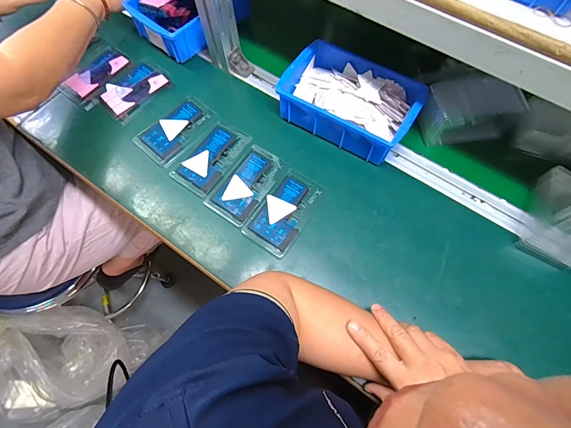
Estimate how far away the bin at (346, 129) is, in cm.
52.5
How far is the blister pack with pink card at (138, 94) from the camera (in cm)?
57.3
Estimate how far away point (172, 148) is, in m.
0.54
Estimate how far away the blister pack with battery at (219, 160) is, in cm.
51.9
